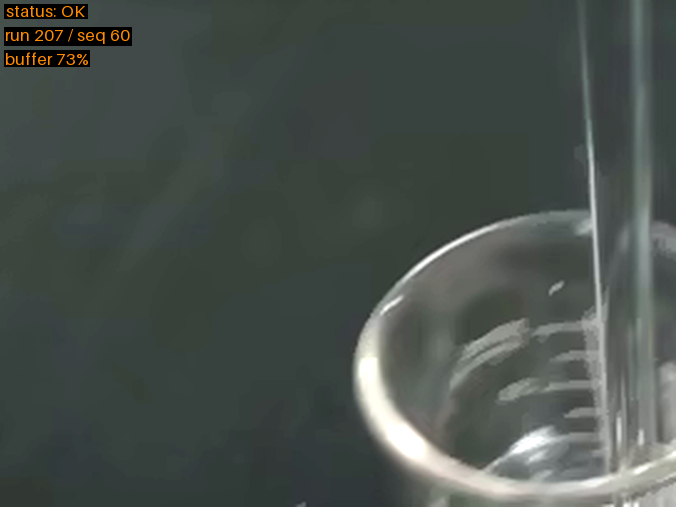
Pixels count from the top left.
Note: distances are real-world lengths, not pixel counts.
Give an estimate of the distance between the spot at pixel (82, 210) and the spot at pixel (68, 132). 4.2cm
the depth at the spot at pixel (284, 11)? The camera is 52.5cm from the spot at pixel (284, 11).
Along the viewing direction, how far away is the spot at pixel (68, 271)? That's 44.5cm.
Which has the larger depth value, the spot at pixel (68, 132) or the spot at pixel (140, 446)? It would be the spot at pixel (68, 132).
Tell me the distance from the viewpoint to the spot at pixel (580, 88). Estimated at 46.2cm.
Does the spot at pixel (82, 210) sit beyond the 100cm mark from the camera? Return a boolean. False
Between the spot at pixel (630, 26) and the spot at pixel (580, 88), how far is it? I get 2.8cm.
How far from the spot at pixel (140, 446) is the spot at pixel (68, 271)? About 7.7cm apart.
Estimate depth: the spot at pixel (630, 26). Roughly 47.1cm.
